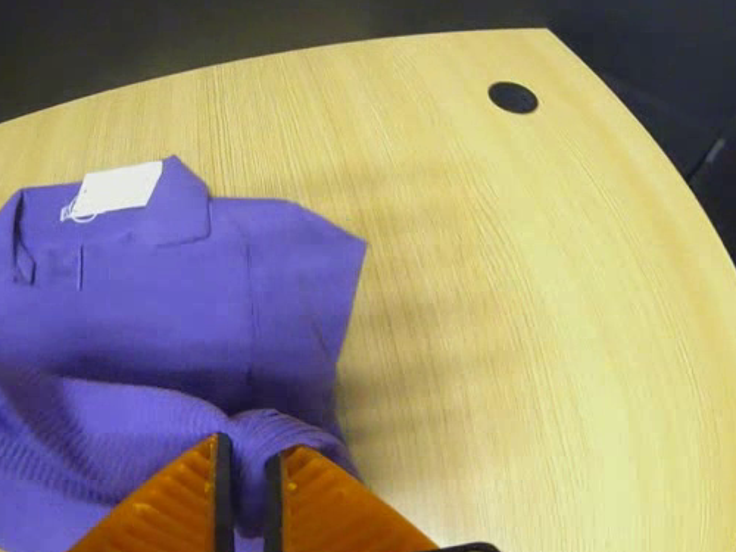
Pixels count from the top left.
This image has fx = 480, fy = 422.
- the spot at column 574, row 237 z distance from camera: 14.8in
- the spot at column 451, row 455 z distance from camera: 11.2in
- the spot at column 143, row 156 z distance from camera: 16.4in
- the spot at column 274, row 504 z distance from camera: 4.2in
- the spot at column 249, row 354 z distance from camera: 11.9in
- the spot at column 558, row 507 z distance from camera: 10.4in
